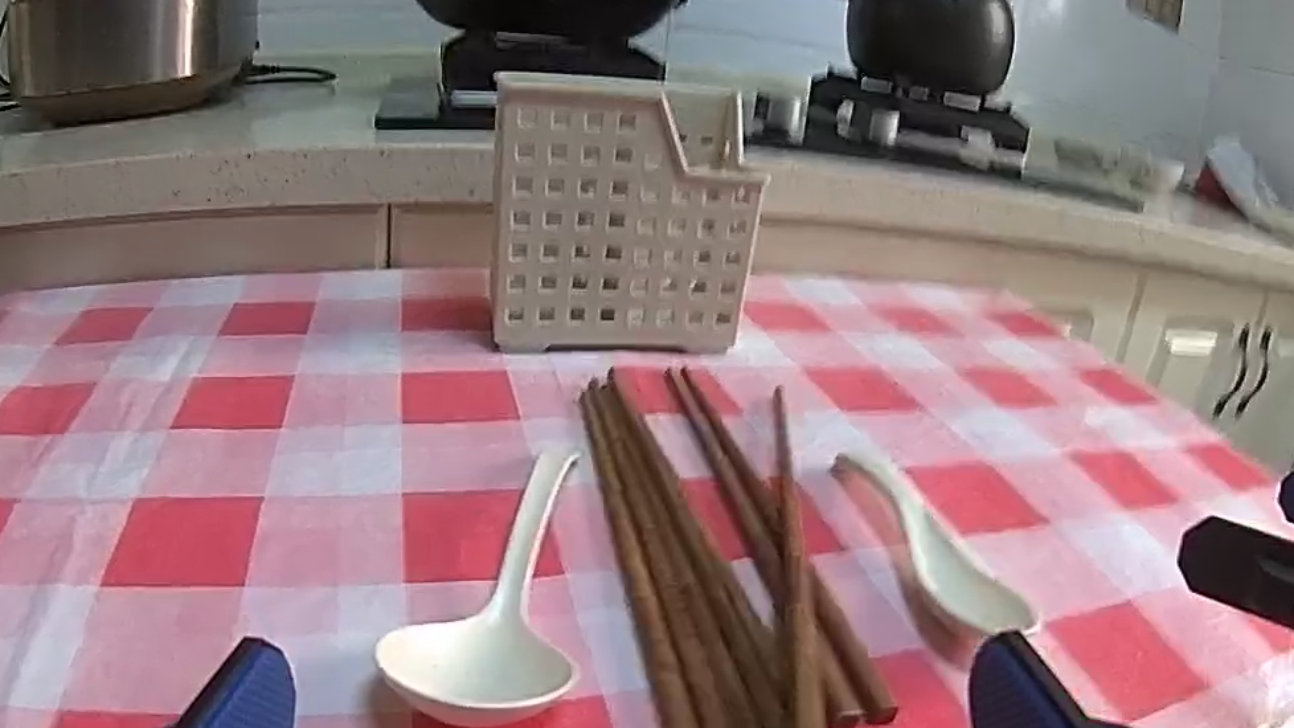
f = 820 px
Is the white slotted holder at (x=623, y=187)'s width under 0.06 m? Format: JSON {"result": false}
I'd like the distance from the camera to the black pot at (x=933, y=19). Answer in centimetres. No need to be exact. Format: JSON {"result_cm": 80}
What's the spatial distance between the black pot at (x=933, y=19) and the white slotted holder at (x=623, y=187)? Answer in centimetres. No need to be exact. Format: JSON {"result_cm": 61}
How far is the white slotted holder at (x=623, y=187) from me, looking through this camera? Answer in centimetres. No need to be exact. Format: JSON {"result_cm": 42}
